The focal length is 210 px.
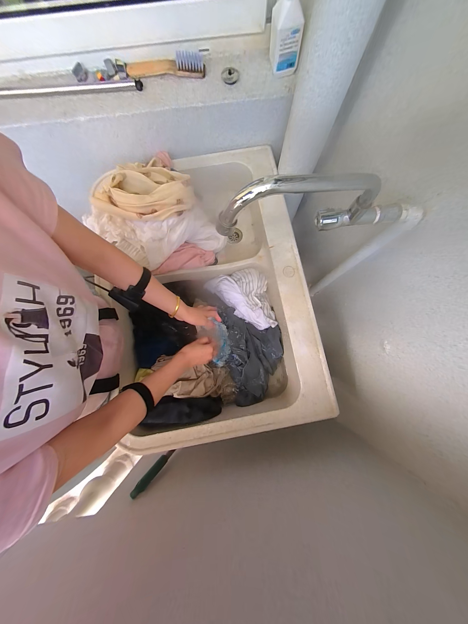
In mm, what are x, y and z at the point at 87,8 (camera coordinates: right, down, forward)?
(-328, -679, 466)

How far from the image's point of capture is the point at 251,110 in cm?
58.2

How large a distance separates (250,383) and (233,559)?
37.8cm

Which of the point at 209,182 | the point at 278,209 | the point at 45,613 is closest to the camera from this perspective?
the point at 45,613

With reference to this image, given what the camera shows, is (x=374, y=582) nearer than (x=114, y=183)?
Yes

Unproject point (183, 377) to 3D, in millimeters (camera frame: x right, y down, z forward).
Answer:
(-153, 201, 635)

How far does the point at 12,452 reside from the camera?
0.668ft

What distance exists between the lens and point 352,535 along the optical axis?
337 millimetres

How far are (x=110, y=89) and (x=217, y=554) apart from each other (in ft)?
3.370

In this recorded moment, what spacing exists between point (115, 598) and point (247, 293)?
636 millimetres

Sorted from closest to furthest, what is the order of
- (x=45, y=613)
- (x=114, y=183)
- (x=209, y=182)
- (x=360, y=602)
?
(x=360, y=602) < (x=45, y=613) < (x=114, y=183) < (x=209, y=182)

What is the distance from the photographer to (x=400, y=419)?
17.81 inches

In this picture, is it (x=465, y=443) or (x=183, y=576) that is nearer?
(x=183, y=576)

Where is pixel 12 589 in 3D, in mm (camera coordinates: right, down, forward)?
(-312, 392, 294)

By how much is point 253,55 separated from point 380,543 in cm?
109.7

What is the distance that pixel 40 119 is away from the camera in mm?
534

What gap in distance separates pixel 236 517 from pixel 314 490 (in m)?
0.180

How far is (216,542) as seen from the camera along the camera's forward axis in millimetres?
334

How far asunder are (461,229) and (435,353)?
19.9 centimetres

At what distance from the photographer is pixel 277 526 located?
1.182ft

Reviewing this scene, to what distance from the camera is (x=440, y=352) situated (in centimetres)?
34.6

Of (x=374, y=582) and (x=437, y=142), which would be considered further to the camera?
(x=437, y=142)

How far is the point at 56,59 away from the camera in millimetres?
519
